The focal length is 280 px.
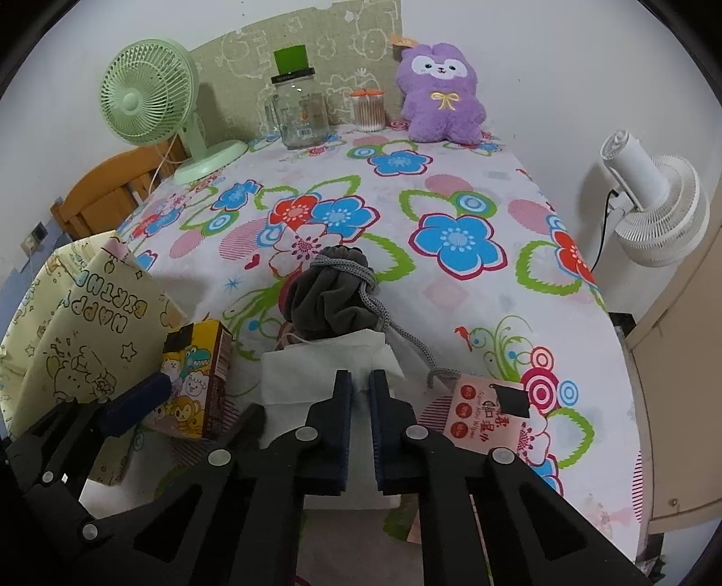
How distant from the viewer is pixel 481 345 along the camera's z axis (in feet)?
0.516

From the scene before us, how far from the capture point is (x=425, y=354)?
159 millimetres

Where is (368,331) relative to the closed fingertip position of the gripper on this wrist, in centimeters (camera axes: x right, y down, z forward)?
(0.4, -2.4, 1.6)

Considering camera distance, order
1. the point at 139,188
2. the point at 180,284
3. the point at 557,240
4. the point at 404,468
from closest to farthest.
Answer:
the point at 404,468
the point at 557,240
the point at 180,284
the point at 139,188

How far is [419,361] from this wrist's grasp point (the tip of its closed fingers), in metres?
0.045

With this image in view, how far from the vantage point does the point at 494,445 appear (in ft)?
0.367

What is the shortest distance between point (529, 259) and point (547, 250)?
0.028m

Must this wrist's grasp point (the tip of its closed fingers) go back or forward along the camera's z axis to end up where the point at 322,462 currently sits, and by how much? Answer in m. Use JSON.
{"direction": "back", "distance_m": 0.060}

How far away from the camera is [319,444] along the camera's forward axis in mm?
76

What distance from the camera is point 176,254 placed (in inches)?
10.47

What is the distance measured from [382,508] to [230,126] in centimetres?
72.1

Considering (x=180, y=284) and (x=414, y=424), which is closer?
(x=414, y=424)

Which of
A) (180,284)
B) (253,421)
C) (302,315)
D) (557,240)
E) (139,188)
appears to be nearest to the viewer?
(253,421)

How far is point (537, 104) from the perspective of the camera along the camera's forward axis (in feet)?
1.198

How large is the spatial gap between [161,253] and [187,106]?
0.888 ft

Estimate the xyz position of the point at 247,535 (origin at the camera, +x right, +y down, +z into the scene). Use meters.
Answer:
(-0.023, 0.047, 0.040)

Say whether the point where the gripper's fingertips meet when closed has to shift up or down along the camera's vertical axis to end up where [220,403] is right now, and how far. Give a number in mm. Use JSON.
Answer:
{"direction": "down", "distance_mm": 20}

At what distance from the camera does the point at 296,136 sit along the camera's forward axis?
0.389 m

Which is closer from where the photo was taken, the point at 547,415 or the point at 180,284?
the point at 547,415

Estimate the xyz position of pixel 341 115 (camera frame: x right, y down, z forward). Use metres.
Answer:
(-0.035, -0.405, 0.479)

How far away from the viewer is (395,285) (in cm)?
19.4

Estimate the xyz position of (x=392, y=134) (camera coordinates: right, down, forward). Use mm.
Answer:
(59, -300, 408)

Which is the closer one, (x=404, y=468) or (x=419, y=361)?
(x=404, y=468)

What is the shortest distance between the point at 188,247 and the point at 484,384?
0.315m

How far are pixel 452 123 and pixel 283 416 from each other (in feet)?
1.431

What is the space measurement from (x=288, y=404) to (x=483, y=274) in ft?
0.523

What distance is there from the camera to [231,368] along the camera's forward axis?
0.169 meters
